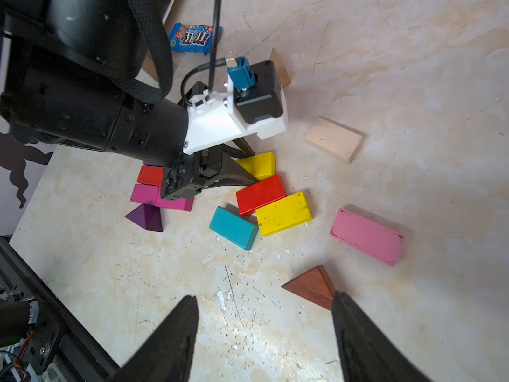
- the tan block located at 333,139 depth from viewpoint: 25.0 cm.
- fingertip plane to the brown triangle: 7.6 cm.
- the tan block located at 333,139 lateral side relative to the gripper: Right.
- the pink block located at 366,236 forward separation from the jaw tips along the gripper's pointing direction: 10.3 cm.
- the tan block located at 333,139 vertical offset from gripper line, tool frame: 1.9 cm up.
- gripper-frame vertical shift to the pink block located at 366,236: 4.8 cm down.
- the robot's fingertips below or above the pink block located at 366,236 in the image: Below.
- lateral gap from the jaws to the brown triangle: 4.5 cm to the right.
